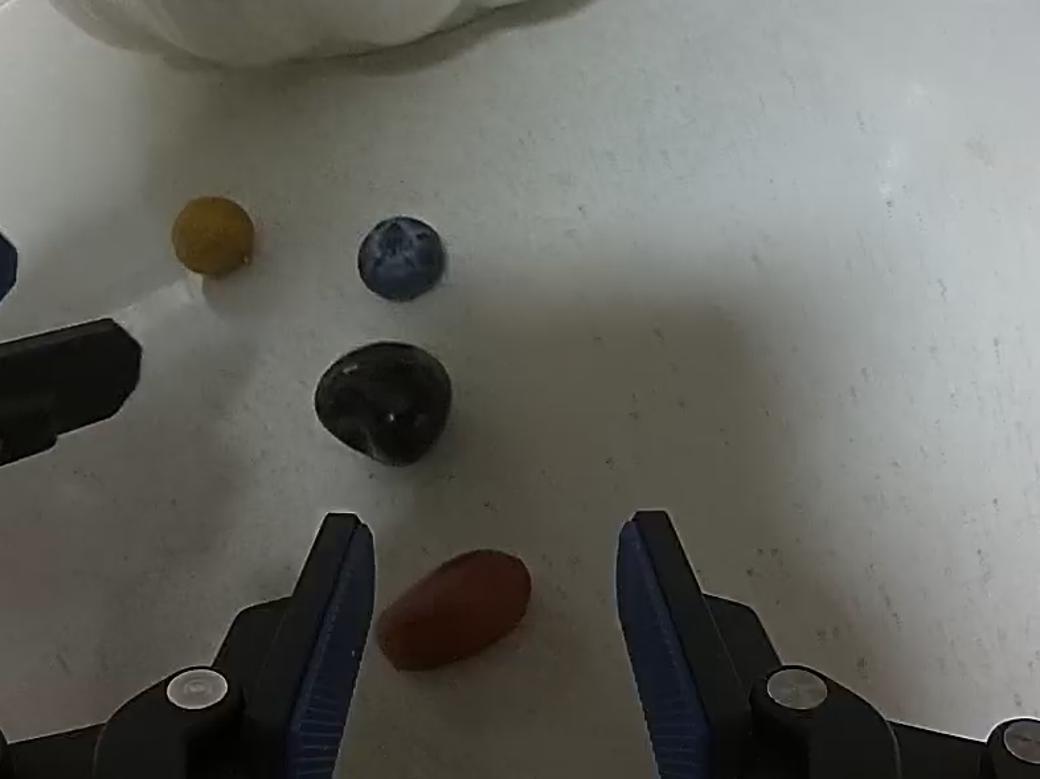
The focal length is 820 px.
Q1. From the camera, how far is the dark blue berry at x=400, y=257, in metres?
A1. 0.204m

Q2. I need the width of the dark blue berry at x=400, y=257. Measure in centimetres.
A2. 2.2cm

